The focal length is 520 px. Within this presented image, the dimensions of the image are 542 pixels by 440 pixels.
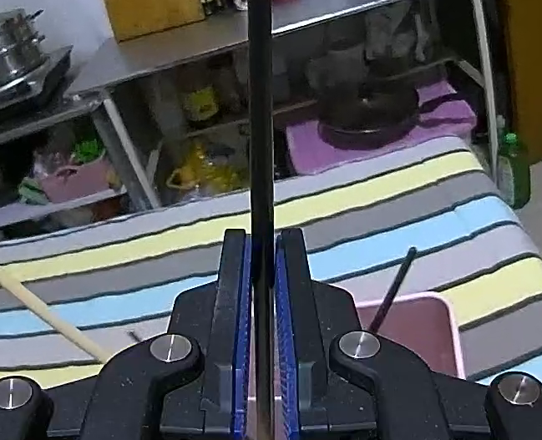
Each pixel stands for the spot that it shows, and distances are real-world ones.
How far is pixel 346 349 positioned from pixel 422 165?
55.2 cm

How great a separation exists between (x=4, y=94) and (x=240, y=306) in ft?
4.66

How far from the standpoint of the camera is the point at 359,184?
613 millimetres

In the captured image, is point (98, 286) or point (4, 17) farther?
point (4, 17)

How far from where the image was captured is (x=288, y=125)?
1625mm

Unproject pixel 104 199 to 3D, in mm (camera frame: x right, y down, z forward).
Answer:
(-461, -48, 1383)

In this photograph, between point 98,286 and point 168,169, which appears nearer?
point 98,286

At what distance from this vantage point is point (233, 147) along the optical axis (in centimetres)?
175.1

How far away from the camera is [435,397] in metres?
0.07

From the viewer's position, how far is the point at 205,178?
5.389ft

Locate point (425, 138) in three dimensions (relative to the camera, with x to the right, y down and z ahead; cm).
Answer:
(41.6, -20.9, 132.8)

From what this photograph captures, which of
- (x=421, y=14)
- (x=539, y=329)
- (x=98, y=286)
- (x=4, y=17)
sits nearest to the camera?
(x=539, y=329)

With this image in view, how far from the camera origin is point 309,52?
5.174 feet

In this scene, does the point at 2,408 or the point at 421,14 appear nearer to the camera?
the point at 2,408

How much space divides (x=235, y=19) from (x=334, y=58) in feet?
1.16

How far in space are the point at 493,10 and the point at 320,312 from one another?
5.013 feet

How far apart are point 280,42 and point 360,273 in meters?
1.21

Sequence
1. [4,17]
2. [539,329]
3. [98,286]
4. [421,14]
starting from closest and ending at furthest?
[539,329], [98,286], [4,17], [421,14]

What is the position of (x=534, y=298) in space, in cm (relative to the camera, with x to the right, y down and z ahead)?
(22.1, 7.5, 39.4)

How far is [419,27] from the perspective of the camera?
1.47m

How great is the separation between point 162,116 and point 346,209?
3.733 ft

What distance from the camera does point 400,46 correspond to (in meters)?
1.48

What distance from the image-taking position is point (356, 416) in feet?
0.25
